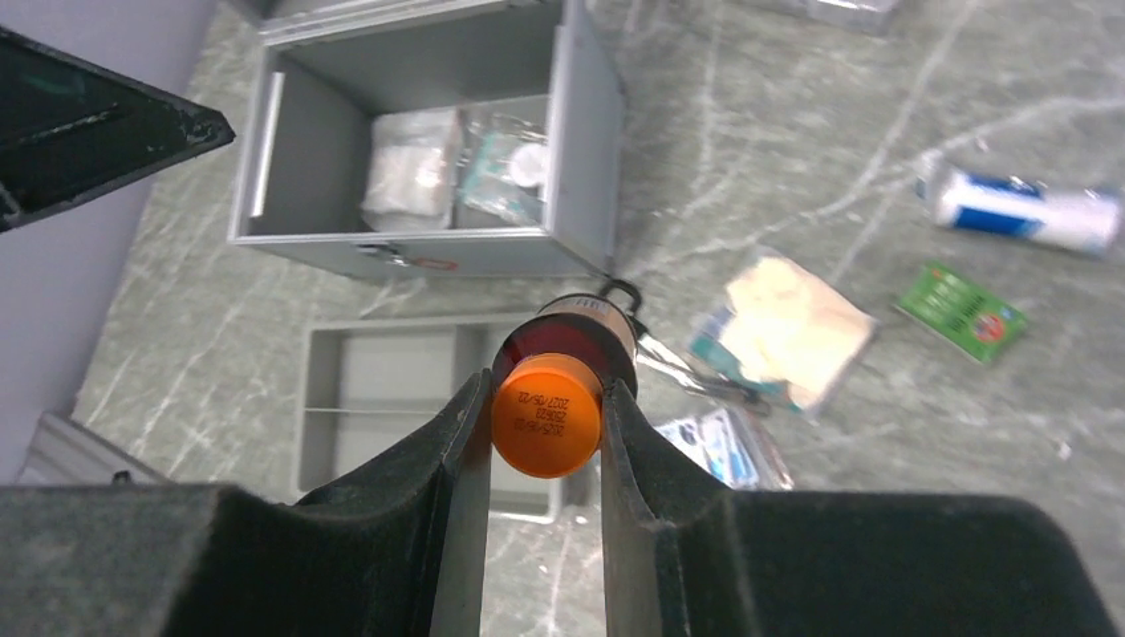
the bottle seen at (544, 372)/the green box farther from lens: the green box
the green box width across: 35 millimeters
